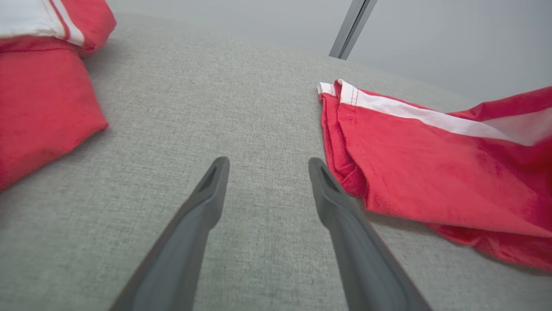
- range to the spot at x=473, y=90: 70.0 cm.
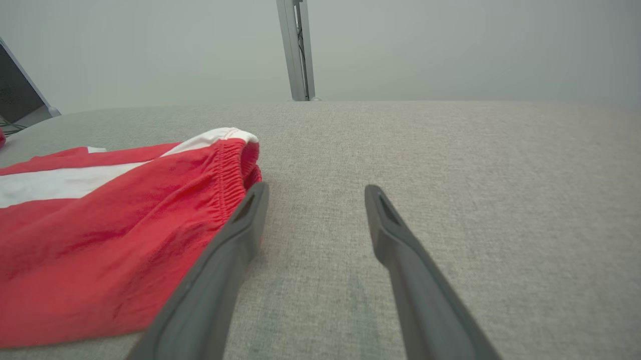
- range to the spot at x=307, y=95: 68.1 cm.
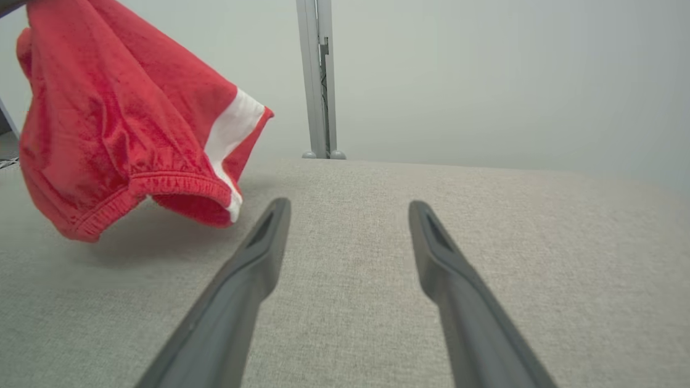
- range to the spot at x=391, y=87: 65.6 cm.
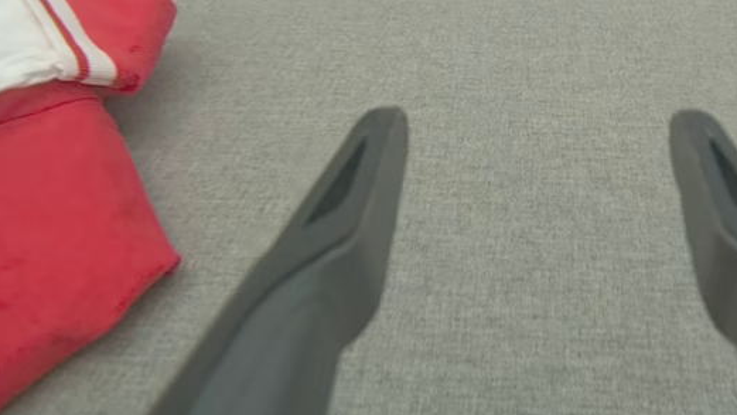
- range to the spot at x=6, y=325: 21.2 cm.
